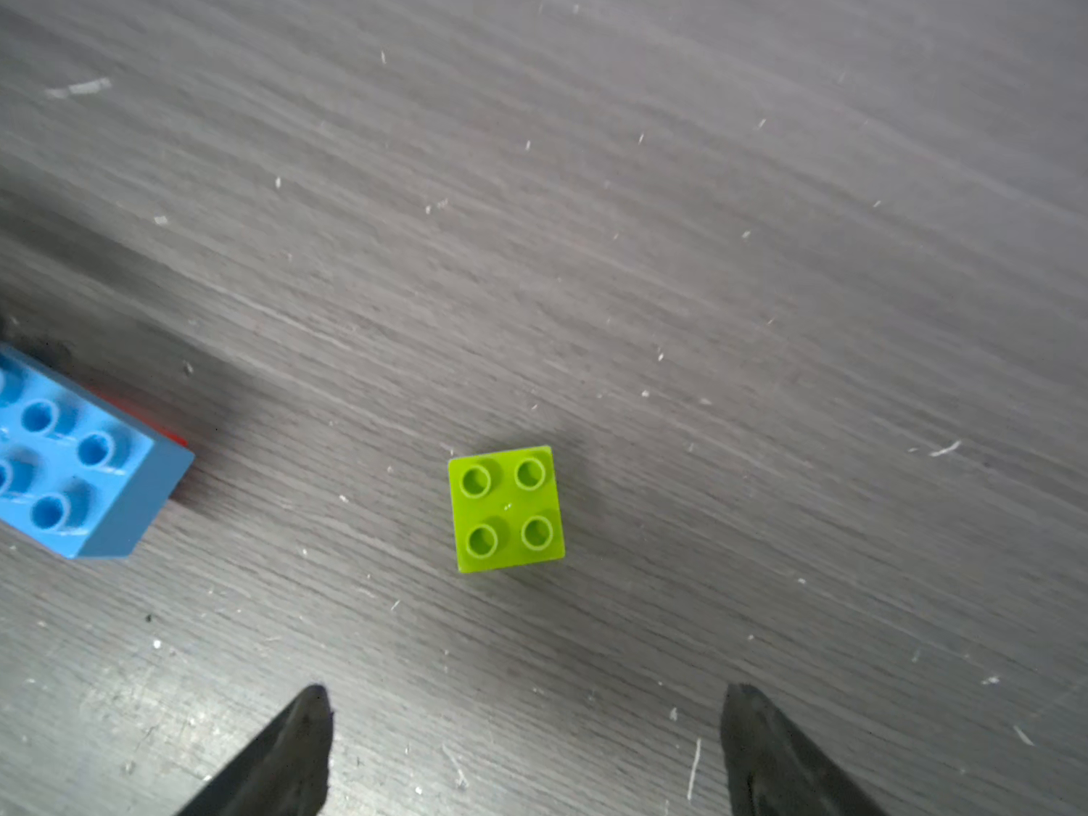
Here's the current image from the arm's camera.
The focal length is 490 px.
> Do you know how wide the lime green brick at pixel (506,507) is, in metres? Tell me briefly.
Something like 0.030 metres.
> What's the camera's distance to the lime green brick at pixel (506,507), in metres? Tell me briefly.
Around 0.138 metres.
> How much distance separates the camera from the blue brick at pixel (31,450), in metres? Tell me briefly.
Roughly 0.126 metres from the viewpoint.
